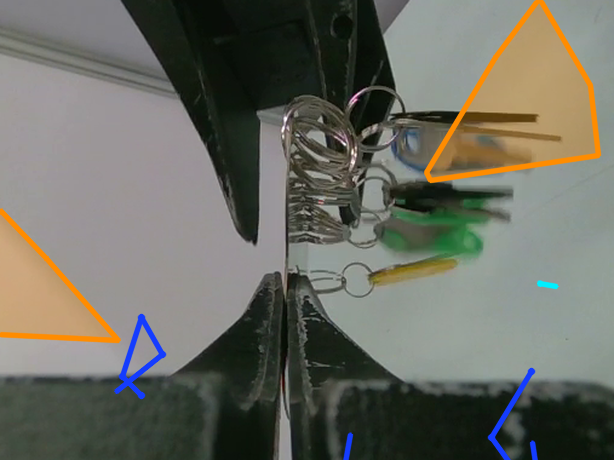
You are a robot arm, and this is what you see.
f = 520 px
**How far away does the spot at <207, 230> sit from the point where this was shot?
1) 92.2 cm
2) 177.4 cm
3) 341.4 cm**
1

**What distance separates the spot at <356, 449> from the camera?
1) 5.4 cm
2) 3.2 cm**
2

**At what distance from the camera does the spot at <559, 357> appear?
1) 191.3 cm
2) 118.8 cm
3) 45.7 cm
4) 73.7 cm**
3

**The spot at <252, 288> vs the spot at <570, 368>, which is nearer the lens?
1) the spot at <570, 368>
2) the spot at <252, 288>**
1

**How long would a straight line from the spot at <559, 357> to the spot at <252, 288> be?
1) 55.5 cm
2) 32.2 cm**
1

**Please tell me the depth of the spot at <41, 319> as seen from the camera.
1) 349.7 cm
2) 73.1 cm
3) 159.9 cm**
2

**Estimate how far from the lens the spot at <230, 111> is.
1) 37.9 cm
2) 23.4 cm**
2

